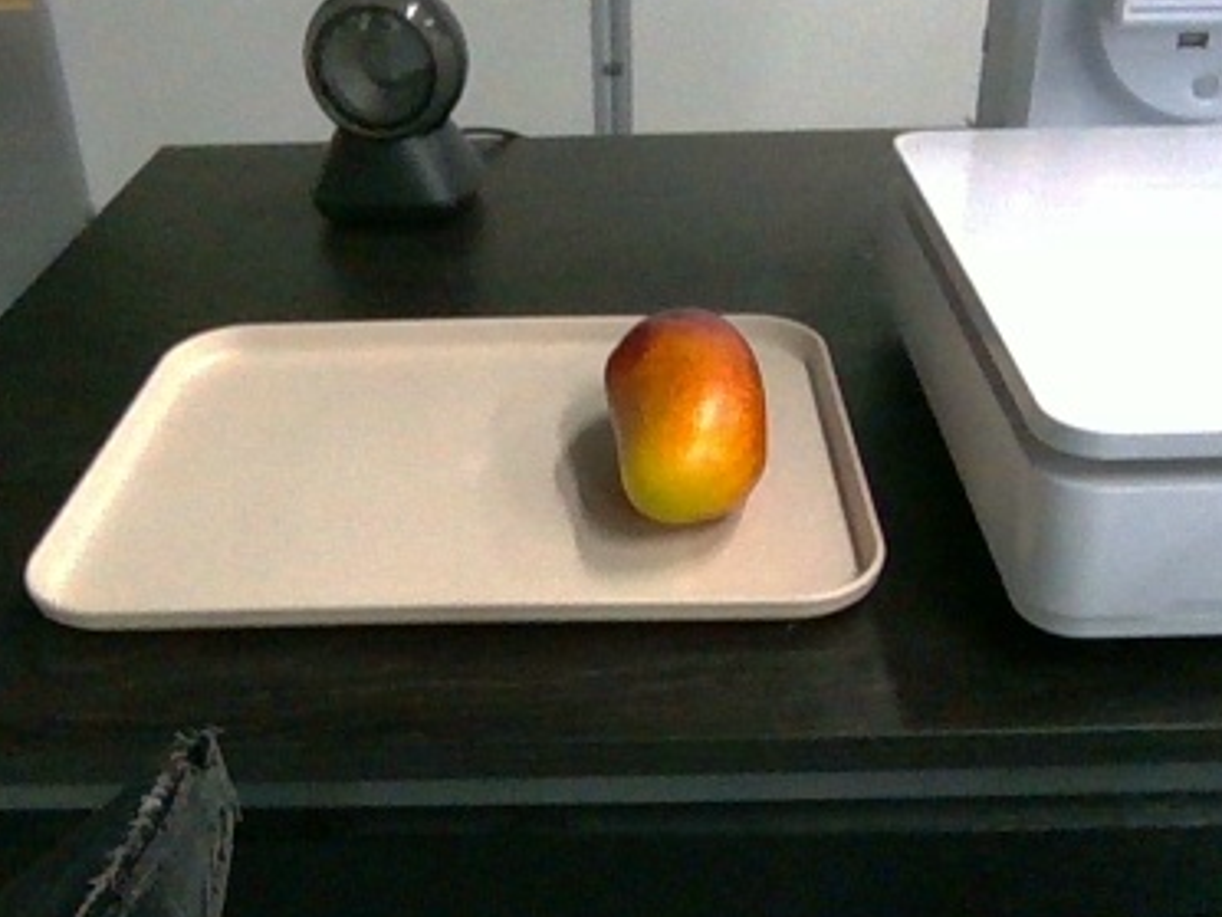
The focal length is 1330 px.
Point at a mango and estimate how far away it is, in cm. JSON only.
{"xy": [688, 419], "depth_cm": 47.1}
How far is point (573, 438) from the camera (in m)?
0.550
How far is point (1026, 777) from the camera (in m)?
0.400
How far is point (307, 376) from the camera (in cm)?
60.6
